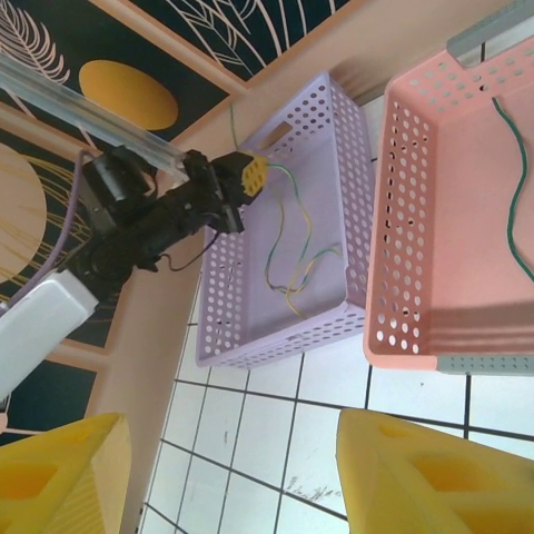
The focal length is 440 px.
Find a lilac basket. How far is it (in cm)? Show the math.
Position in the image: (249, 328)
Edges: (279, 358), (297, 94)
Size in pixels = sqrt((297 - 279)**2 + (358 - 94)**2) = 265 px
Physical size ~ 35.0 cm
Depth = focal length * physical size / size in pixels = 440 * 35.0 / 265 = 58.1 cm
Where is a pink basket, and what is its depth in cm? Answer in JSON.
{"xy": [454, 306], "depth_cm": 39.1}
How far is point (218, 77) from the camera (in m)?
0.67
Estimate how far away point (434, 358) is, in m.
0.31
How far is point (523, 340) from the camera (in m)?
0.34
